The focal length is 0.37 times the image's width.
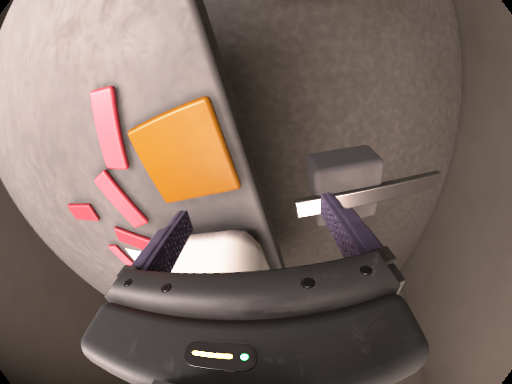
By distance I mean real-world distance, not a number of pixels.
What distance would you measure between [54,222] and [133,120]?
63.4 centimetres

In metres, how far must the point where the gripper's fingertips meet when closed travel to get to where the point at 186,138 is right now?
0.127

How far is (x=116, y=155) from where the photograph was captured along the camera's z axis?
222mm

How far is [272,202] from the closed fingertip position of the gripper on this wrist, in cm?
107.5

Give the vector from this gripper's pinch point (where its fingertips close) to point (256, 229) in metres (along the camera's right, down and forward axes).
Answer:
(0.003, 0.047, 0.166)

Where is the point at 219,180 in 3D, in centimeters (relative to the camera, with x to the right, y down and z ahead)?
(-4.8, -1.5, 24.2)

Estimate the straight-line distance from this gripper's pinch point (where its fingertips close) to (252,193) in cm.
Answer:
12.1

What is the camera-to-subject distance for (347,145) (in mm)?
948

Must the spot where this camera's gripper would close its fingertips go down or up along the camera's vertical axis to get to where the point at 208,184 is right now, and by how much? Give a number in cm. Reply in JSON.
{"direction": "up", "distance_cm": 2.7}

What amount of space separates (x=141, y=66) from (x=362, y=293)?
275 mm

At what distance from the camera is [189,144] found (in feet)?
0.696

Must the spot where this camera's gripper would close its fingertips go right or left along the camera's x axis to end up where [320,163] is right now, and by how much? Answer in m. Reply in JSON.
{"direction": "right", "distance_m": 0.074}

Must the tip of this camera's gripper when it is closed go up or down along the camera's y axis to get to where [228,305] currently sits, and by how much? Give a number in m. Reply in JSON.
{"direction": "down", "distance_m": 0.017}

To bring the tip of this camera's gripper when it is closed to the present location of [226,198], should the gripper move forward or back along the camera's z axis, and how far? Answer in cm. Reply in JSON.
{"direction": "forward", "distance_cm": 12.7}

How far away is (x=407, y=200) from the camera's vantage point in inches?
45.71

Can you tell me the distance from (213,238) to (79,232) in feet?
1.667

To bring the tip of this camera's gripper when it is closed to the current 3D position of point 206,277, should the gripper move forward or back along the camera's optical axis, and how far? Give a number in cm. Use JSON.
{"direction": "back", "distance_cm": 9.0}

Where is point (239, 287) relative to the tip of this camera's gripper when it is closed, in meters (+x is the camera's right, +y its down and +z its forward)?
(-0.003, 0.014, -0.095)

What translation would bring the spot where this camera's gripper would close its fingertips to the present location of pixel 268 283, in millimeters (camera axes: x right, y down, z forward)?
(6, 13, -95)

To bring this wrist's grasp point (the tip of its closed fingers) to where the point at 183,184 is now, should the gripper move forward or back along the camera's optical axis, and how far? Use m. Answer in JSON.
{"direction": "forward", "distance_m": 0.097}
